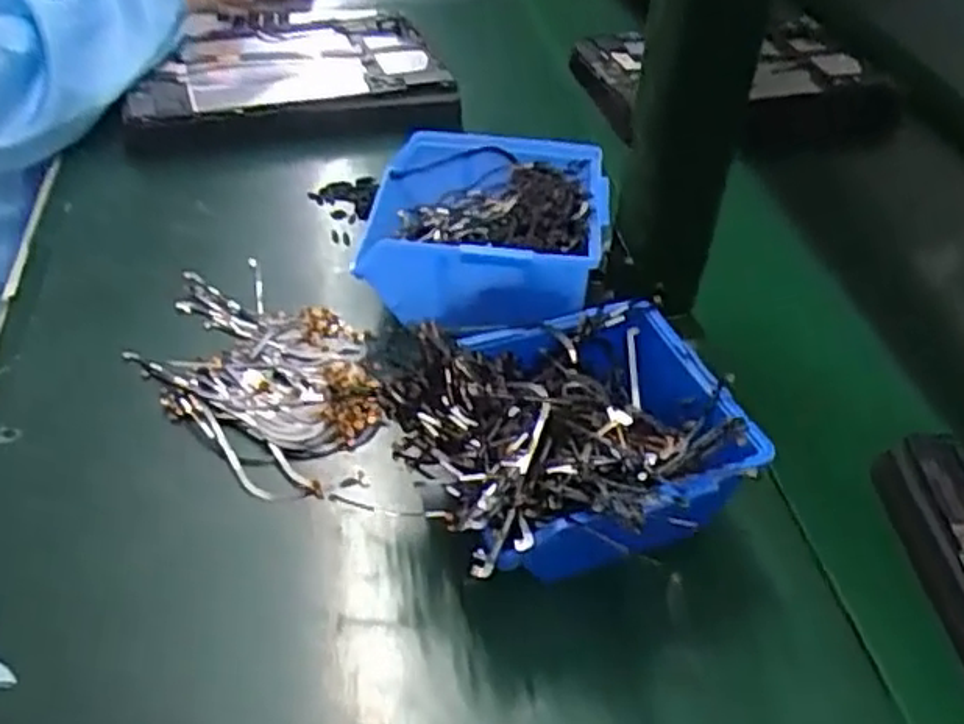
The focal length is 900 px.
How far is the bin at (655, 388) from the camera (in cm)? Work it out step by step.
Opposite edges: (458, 341), (774, 455)
True size ≈ 14.9 cm
Apparent size = sqrt((774 - 458)^2 + (455 - 341)^2) = 336 px
Depth = focal length * true size / apparent size = 900 * 14.9 / 336 = 39.9 cm
